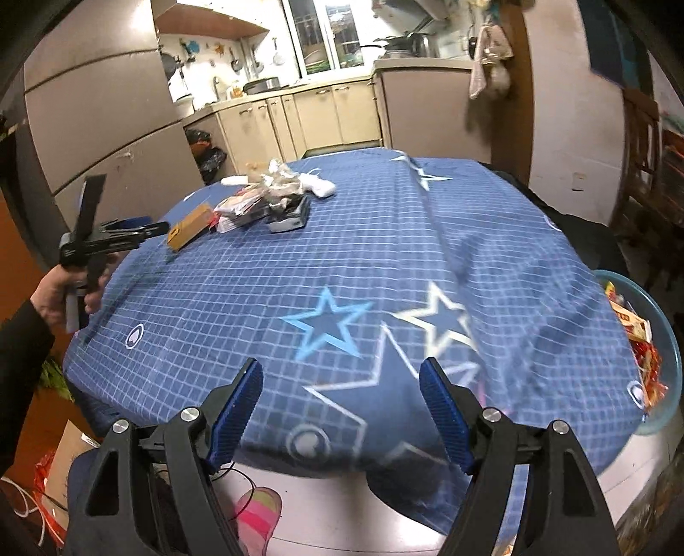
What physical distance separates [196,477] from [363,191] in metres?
0.37

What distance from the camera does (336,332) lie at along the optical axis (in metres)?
0.20

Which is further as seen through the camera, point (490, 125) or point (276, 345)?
point (490, 125)

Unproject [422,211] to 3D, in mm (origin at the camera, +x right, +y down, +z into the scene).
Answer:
(97, -98, 299)

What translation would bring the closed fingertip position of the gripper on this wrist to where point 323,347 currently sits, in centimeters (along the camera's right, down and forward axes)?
(-1.5, 0.5, 6.3)

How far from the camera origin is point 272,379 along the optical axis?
180 mm

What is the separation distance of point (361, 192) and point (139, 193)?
0.68 metres

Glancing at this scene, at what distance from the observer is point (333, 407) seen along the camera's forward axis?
0.16 metres

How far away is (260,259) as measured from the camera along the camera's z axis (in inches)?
11.24

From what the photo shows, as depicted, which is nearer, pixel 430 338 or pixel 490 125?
pixel 430 338

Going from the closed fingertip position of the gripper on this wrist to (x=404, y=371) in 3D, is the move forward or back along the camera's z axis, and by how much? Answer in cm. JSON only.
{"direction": "forward", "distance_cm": 3.9}

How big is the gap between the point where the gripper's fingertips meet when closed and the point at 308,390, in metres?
0.06

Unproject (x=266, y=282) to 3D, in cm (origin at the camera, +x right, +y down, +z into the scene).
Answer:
(-7.6, -1.0, 25.6)

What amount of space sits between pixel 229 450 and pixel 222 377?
12.6 centimetres

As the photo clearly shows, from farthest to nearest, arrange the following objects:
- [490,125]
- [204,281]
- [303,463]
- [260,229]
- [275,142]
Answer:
[275,142]
[490,125]
[260,229]
[204,281]
[303,463]

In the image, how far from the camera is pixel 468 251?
316mm

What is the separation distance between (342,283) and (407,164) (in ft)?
1.05

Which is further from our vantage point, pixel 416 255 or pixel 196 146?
pixel 196 146

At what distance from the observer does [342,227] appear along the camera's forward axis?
298 mm

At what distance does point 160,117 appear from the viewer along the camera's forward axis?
1.874 ft

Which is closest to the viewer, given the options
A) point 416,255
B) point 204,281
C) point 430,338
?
point 430,338

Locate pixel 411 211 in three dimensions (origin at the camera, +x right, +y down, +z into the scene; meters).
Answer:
(0.084, -0.098, 0.300)

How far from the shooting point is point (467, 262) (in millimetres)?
301

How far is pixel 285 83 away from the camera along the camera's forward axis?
7.167ft

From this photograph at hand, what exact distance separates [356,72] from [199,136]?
2.11m

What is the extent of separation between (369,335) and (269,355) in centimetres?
7.9

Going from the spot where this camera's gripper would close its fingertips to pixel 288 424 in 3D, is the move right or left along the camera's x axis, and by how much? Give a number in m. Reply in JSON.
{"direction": "left", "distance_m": 0.036}
